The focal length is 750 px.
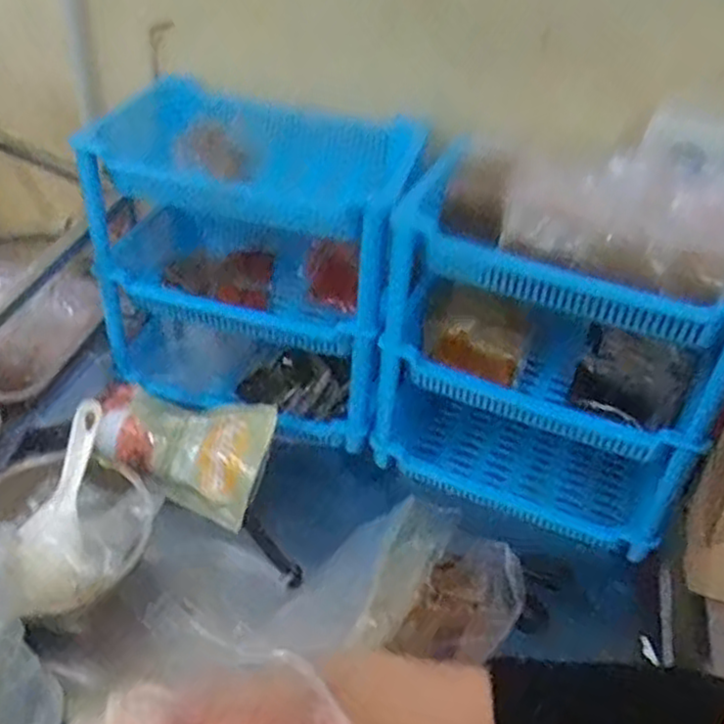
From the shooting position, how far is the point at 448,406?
74.1 centimetres

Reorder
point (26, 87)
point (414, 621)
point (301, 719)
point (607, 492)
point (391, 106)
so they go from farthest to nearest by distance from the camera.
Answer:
1. point (26, 87)
2. point (391, 106)
3. point (607, 492)
4. point (414, 621)
5. point (301, 719)

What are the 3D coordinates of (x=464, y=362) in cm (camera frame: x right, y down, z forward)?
(10.7, 0.1, 78.7)

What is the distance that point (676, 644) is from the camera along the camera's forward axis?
69.4cm

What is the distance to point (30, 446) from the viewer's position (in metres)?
0.809

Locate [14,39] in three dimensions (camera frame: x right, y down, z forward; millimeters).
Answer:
(-394, -365, 849)

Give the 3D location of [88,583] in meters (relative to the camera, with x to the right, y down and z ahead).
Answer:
(-0.232, 0.188, 0.635)

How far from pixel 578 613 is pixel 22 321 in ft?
2.151

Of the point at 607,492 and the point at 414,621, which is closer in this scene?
the point at 414,621

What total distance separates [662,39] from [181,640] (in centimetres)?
65.8

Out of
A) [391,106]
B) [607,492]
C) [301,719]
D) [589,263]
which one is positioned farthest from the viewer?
[391,106]

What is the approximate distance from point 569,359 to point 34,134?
705 millimetres

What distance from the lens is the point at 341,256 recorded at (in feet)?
2.654

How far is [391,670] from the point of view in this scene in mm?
409

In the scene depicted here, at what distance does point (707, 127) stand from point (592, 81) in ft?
0.412

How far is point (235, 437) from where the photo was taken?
79.4 cm

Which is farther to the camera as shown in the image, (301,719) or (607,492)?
(607,492)

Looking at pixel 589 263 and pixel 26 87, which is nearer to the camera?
pixel 589 263

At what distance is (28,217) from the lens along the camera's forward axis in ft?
3.387

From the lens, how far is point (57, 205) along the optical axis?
39.81 inches

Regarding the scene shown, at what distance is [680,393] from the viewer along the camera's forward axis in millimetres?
729

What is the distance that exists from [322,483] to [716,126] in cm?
55.1

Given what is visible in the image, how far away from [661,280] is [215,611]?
19.19 inches
